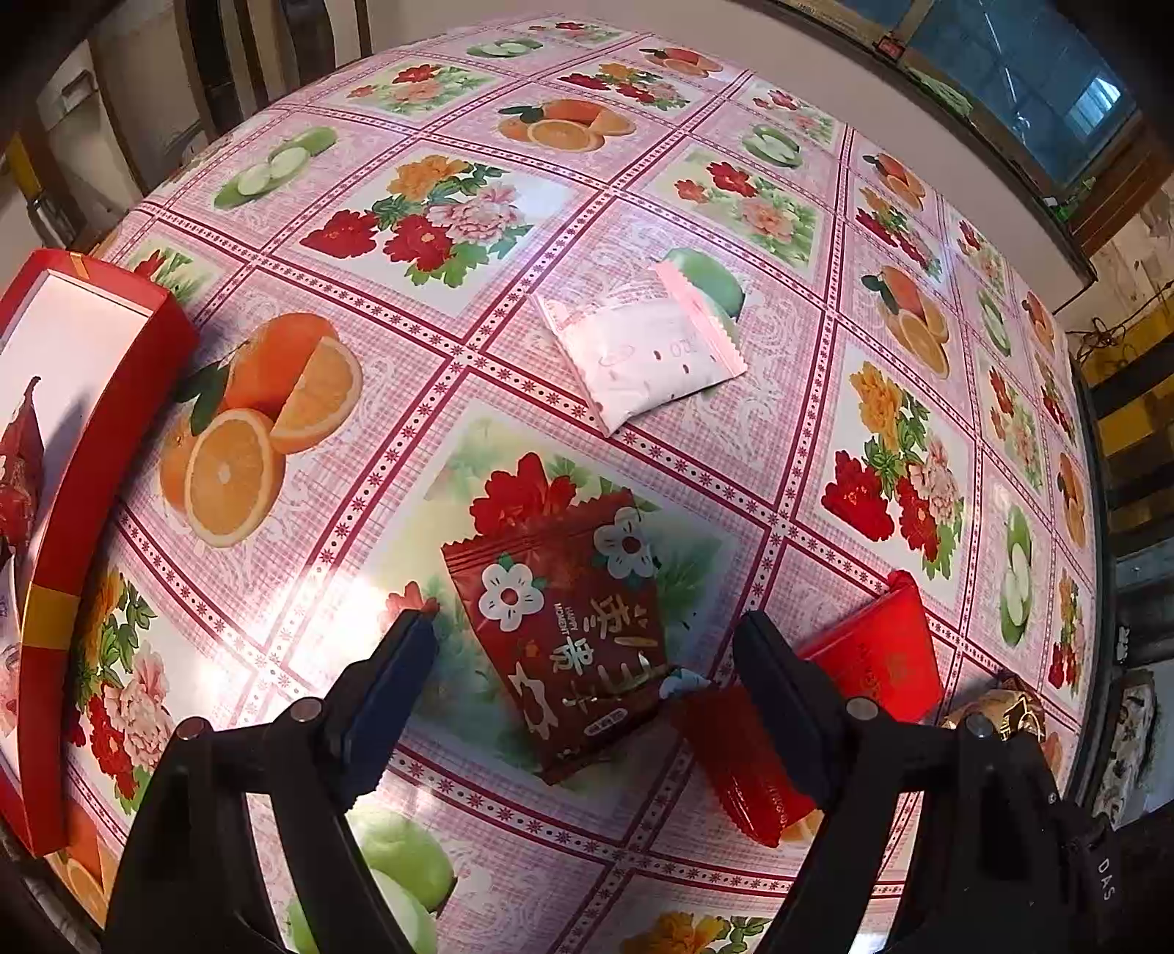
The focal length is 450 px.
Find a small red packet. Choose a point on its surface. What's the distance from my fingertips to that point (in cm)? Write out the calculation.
Where the fingertips would meet: at (584, 610), depth ≈ 13.1 cm
Small red packet: at (560, 594), depth ≈ 11.7 cm
Ahead = object depth − fingertip depth = 11.7 − 13.1 = -1.4 cm
Right of the fingertips ≈ -0.6 cm
Down from the fingertips ≈ -0.8 cm
Straight-line distance = √(ahead² + right² + down²) = √((-1.4)² + (-0.6)² + (-0.8)²) = 1.7 cm
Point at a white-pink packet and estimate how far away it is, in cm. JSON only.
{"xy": [646, 346], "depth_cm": 13.9}
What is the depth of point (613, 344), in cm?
13.5
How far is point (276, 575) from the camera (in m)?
0.113
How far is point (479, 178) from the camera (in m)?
0.177
